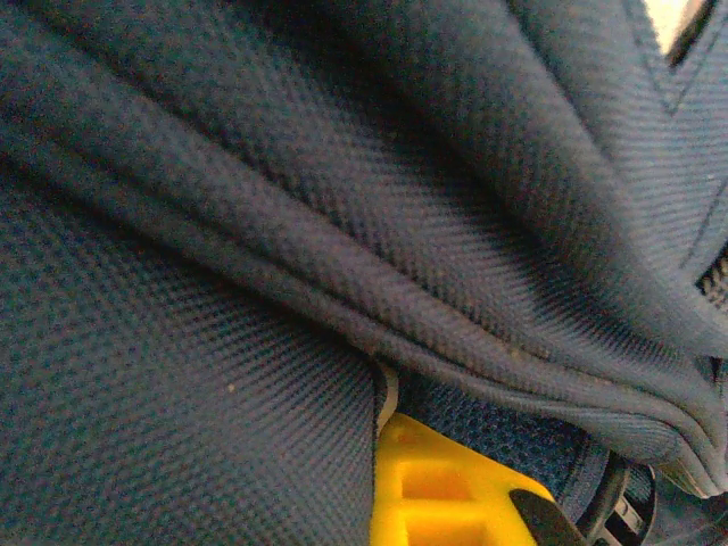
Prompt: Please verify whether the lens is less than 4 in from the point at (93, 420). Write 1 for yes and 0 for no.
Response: 1

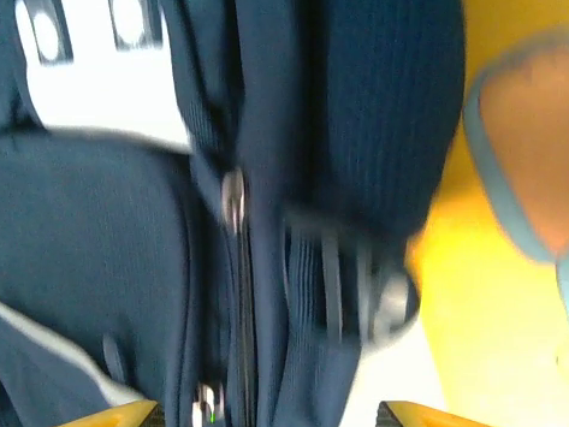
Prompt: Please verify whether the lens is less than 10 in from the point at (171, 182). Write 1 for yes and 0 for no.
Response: 1

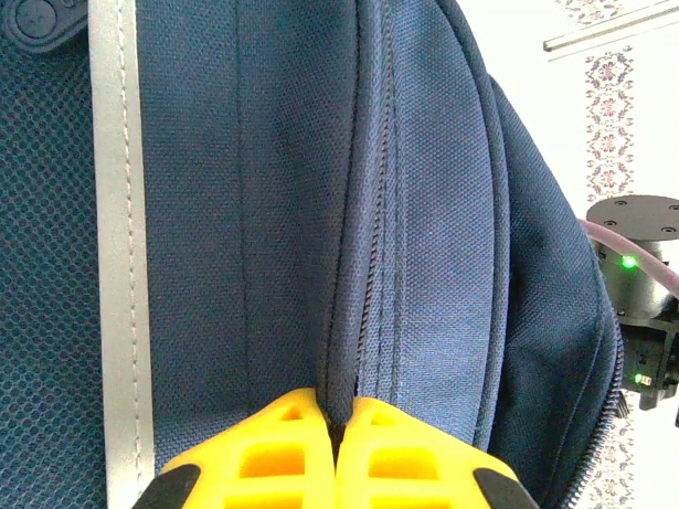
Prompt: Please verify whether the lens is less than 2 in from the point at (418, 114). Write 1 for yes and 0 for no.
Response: 0

